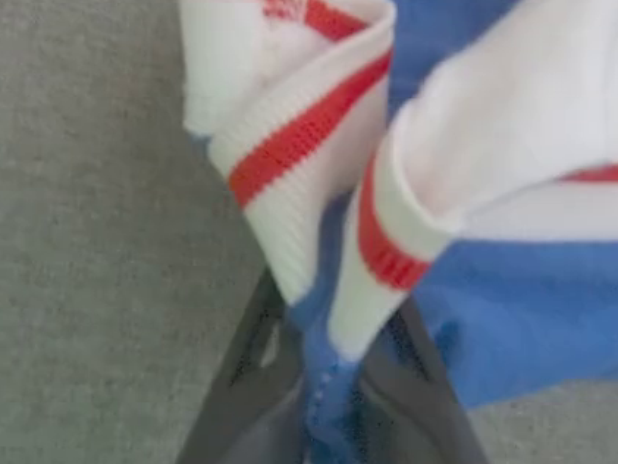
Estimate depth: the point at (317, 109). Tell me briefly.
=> 90 mm, roughly.
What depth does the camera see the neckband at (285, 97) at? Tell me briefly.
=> Maybe 89 mm.
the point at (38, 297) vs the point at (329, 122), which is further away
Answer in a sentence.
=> My answer is the point at (38, 297).
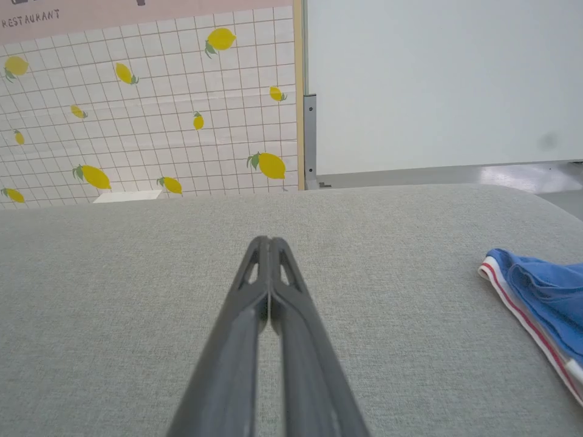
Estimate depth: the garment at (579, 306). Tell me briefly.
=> 228 mm, roughly.
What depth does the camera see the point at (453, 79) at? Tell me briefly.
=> Maybe 1004 mm.
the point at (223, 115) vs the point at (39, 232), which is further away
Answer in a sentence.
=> My answer is the point at (223, 115).
